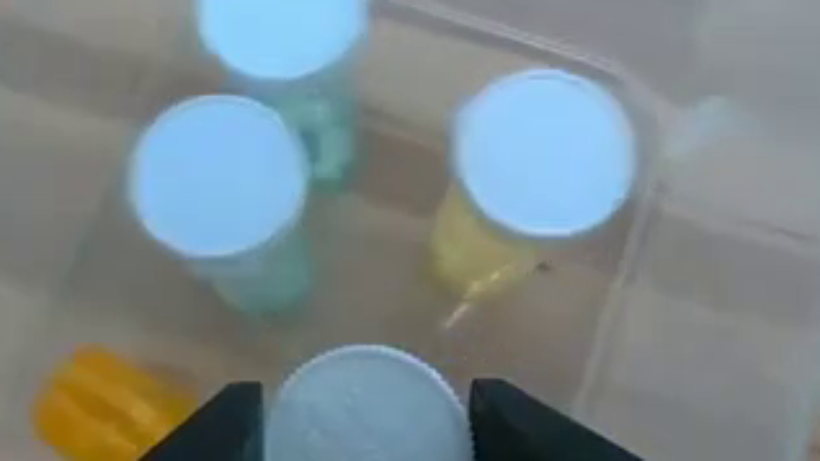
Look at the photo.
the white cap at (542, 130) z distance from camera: 127 mm
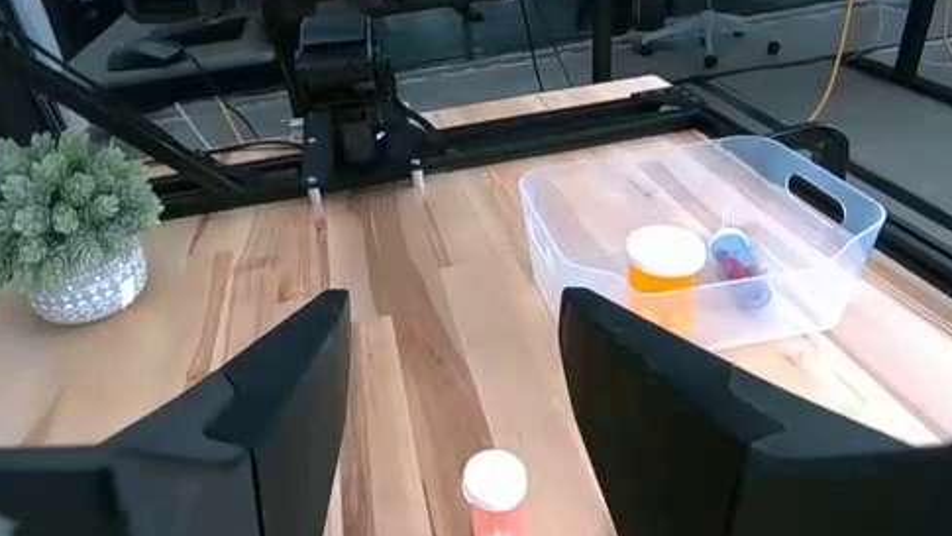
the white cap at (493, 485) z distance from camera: 260 mm
